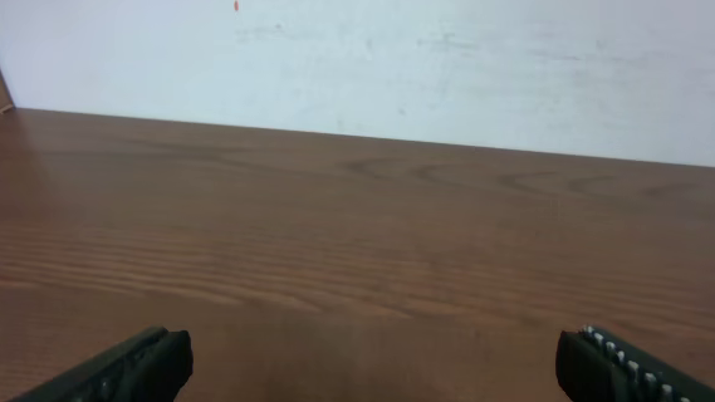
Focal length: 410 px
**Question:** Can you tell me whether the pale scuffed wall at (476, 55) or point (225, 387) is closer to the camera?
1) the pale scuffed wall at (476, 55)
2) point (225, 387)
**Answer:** 2) point (225, 387)

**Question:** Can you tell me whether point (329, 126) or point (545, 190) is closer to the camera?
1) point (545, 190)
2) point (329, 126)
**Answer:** 1) point (545, 190)

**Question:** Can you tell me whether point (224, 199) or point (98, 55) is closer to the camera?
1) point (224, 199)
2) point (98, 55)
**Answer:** 1) point (224, 199)

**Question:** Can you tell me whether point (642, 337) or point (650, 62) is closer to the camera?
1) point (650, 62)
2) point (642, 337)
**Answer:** 2) point (642, 337)

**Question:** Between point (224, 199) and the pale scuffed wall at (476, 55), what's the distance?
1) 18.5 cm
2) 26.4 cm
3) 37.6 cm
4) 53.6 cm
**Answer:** 3) 37.6 cm

